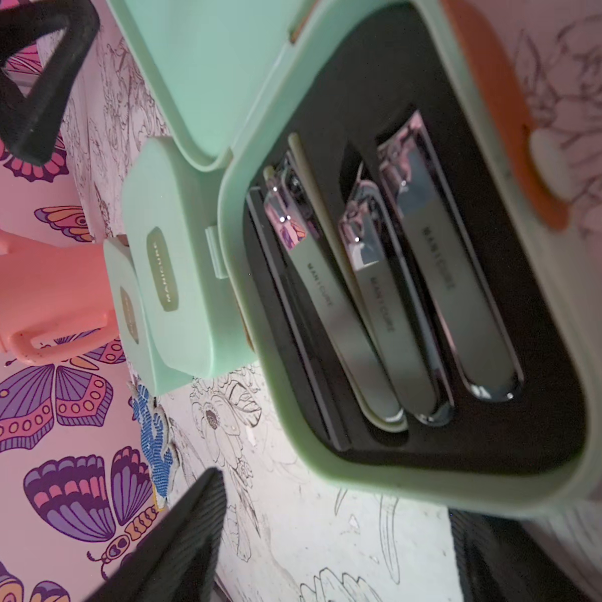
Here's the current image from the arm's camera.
The longest visible dimension of the small clipper near (417,189) is 5.6 centimeters.
For the small clipper near (417,189), the width is 1.1 centimeters.
Depth-wise, of the small clipper near (417,189) and the case near (253,71), the nearer is the small clipper.
The straight-line distance between the case near (253,71) and the small clipper near (417,189) is 7.1 centimeters.
